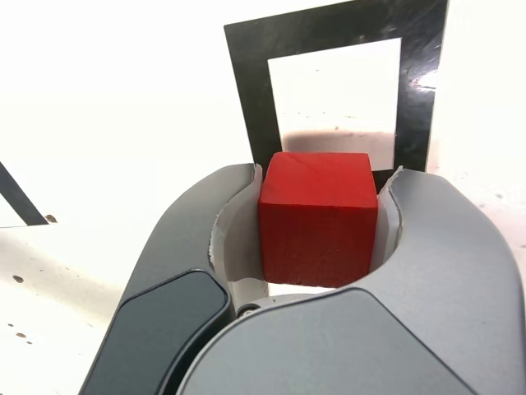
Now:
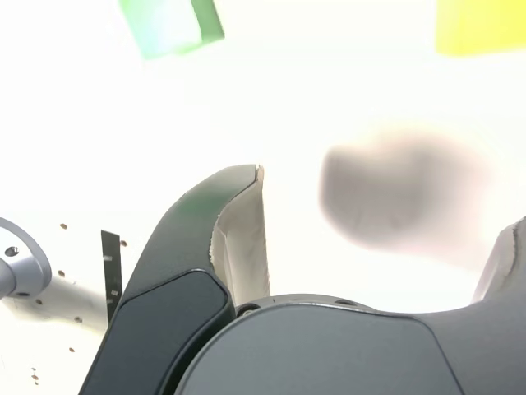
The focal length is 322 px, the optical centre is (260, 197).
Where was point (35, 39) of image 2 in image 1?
out of view
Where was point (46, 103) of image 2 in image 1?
out of view
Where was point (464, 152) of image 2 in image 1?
out of view
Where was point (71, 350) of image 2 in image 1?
[18, 278]
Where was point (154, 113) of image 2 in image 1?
out of view
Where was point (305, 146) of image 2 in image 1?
out of view
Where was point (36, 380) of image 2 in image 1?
[25, 338]
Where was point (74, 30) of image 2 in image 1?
out of view
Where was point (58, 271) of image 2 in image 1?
out of view
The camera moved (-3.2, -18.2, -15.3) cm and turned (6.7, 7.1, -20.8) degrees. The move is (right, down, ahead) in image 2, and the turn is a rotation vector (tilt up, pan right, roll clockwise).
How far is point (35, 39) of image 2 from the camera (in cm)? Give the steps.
In image 1: out of view, so can't triangulate
Depth ≈ 23.3 cm
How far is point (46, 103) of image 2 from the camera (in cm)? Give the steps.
In image 1: out of view, so can't triangulate
Depth ≈ 25.6 cm
